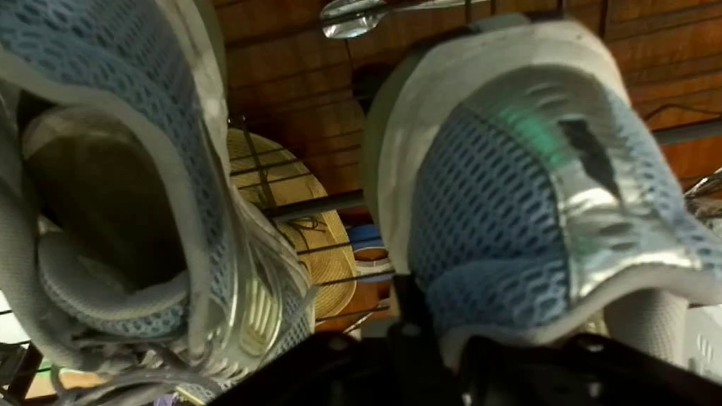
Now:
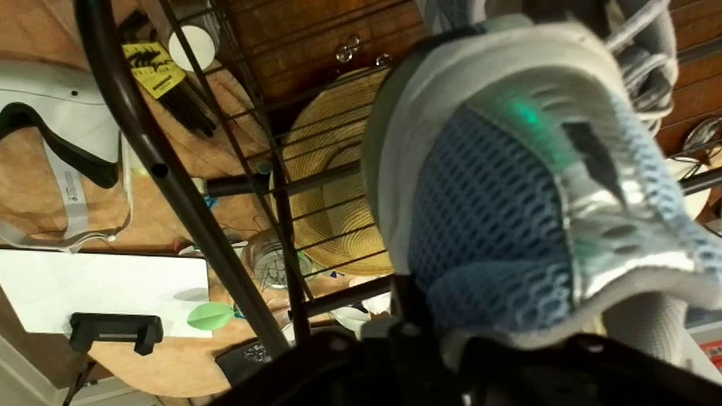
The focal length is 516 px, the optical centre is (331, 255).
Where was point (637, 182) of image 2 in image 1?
moved
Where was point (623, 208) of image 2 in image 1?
moved
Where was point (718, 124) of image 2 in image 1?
hidden
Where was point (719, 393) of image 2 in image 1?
on the gripper
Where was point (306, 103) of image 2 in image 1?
hidden
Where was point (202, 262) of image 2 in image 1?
hidden
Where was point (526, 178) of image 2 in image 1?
moved
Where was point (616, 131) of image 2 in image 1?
moved
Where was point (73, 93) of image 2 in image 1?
out of view
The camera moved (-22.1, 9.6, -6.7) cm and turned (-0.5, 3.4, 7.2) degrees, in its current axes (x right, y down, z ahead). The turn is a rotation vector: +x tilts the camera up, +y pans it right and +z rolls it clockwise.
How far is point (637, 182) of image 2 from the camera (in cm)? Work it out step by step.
Match in image 1: it moved, so can't triangulate
Depth ≈ 11.9 cm
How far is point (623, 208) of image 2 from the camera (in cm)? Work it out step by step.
Match in image 1: it moved, so can't triangulate
Depth ≈ 11.5 cm
